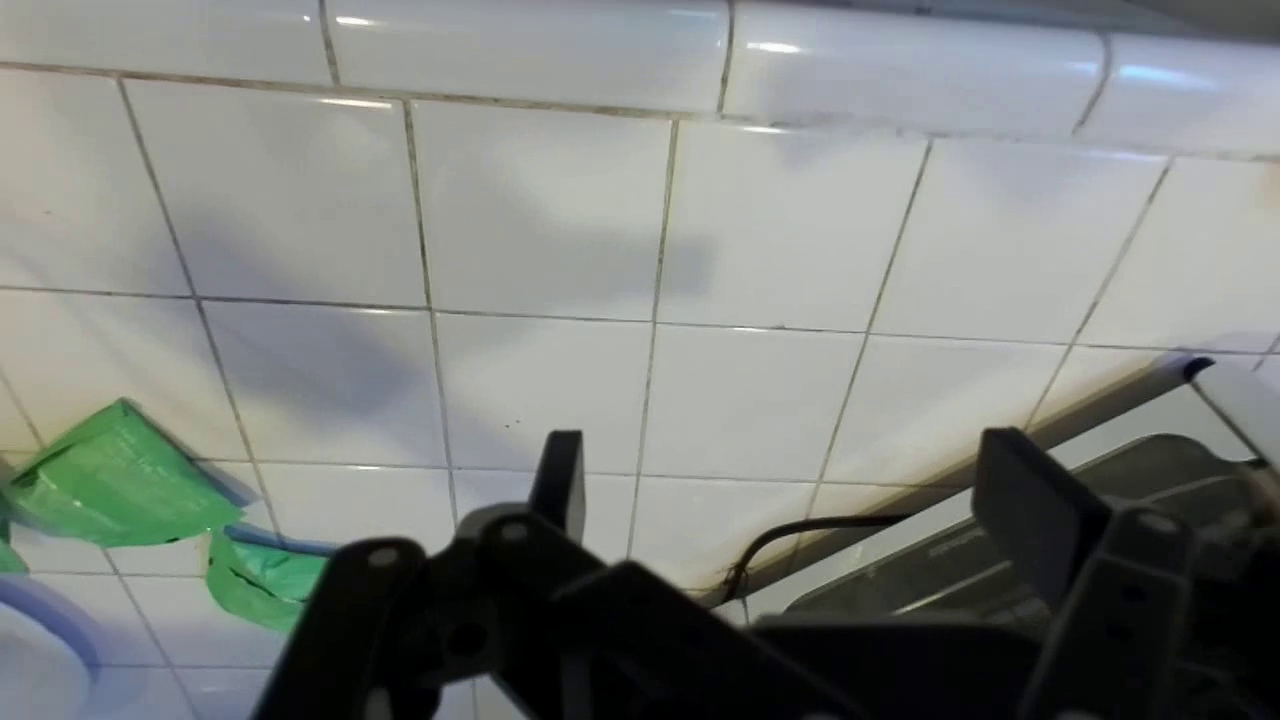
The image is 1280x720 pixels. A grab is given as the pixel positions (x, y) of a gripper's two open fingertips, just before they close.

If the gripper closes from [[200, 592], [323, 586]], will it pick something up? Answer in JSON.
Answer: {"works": true}

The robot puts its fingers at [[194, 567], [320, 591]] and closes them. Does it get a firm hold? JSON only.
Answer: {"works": true}

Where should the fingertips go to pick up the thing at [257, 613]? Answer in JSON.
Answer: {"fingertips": [[203, 560], [314, 595]]}

